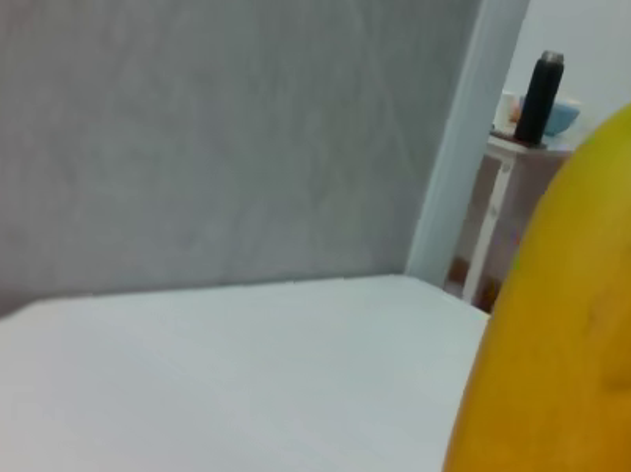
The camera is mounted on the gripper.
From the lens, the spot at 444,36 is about 849 millimeters away.
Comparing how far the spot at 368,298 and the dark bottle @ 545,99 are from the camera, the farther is the dark bottle @ 545,99.
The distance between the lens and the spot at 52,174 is 623 millimeters.
